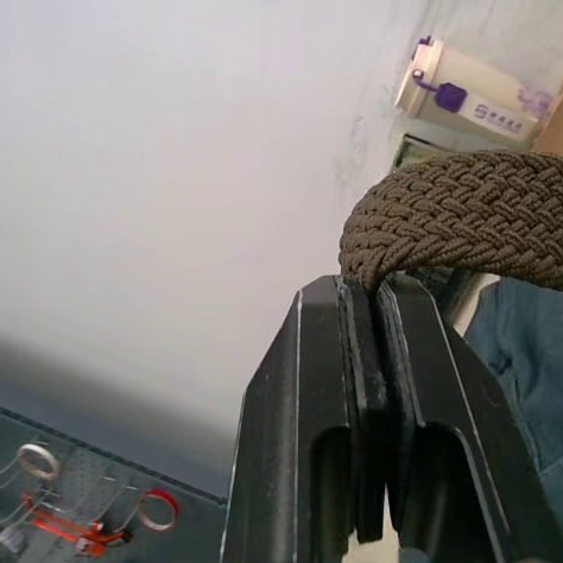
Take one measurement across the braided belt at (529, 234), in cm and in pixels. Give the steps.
Real span ≈ 2.5 cm
Endpoints: (527, 281), (535, 153)
Span in the image = √((535 − 527)² + (281 − 153)²) = 128 px
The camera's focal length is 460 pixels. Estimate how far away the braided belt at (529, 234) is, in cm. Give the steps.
Depth = focal length × real span / span in the image = 460 × 2.5 / 128 = 9.0 cm
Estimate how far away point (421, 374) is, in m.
0.06
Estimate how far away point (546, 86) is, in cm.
55.9
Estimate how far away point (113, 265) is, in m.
0.82
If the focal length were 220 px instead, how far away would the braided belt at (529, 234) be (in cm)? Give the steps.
Depth = focal length × real span / span in the image = 220 × 2.5 / 128 = 4.3 cm
